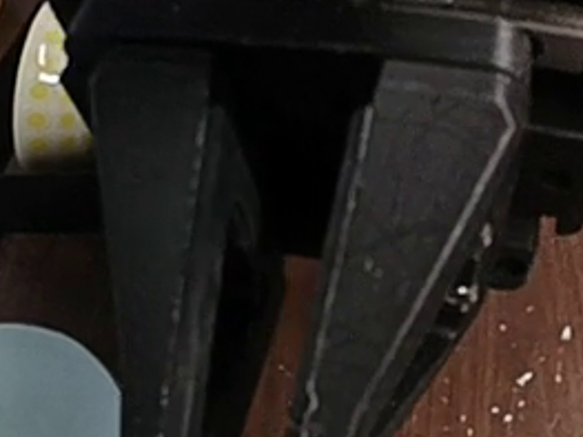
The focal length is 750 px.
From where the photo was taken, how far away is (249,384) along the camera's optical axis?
13.6 cm

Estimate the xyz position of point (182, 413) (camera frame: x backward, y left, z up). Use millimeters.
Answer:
(-99, 15, -27)

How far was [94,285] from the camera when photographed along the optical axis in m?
0.428

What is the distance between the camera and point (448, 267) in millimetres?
94

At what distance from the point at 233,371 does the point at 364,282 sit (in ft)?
0.147

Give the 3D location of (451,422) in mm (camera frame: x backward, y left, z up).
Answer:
(-339, -77, -95)

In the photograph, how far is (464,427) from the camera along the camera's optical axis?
0.336 metres

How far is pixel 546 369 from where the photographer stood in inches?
13.63

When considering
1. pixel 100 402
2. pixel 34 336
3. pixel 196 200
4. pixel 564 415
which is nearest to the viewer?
pixel 196 200

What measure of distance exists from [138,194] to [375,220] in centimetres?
3.4

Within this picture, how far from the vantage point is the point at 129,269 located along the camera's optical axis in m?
0.102

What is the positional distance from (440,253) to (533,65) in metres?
0.039

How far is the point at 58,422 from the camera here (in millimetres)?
364

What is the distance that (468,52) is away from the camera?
0.329 feet

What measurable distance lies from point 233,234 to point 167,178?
0.069 feet

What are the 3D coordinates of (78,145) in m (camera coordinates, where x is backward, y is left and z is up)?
(-0.408, 0.119, 0.042)

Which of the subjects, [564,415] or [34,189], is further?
[34,189]

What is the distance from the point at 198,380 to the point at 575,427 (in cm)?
27.6

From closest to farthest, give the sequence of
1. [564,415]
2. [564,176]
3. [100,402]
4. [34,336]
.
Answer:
1. [564,176]
2. [564,415]
3. [100,402]
4. [34,336]

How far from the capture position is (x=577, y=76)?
0.114 meters

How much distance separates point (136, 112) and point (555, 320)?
0.306 meters

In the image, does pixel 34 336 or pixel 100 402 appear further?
pixel 34 336

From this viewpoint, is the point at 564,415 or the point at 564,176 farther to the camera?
the point at 564,415
